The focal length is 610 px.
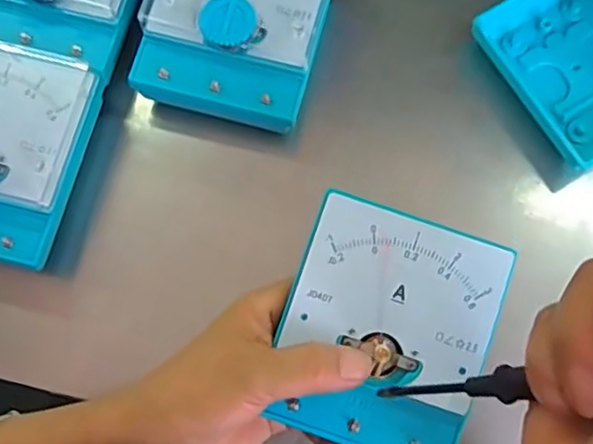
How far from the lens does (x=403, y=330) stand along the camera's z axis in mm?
282

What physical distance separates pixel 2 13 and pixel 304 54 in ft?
0.590

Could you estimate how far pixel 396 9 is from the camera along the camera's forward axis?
0.390 m

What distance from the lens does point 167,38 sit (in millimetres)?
353

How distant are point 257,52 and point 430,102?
0.372ft

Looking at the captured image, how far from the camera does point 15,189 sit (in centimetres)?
32.6

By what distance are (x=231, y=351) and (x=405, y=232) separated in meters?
0.098

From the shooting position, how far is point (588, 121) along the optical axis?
367 millimetres

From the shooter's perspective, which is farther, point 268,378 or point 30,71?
point 30,71

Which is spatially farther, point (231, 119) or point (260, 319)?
point (231, 119)

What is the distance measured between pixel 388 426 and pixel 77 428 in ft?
0.476

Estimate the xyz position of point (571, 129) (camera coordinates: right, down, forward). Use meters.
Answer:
(0.167, -0.056, 0.367)

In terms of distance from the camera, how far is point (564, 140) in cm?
36.3

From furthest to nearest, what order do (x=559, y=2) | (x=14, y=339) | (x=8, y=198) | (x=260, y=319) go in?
(x=14, y=339) → (x=559, y=2) → (x=8, y=198) → (x=260, y=319)

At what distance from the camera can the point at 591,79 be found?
1.230 feet

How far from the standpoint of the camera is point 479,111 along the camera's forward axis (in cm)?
37.7

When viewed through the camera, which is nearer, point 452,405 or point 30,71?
point 452,405

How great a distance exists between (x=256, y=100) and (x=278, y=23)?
4.6 centimetres

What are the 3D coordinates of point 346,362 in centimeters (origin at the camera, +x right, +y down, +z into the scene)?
(2.2, 6.2, 26.7)

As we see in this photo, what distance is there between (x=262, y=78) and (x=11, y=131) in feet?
0.460

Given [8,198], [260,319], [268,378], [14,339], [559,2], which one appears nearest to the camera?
[268,378]

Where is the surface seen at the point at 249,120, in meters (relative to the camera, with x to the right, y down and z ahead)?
(-0.027, -0.058, 0.354)

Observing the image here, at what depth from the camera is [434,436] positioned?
0.919ft
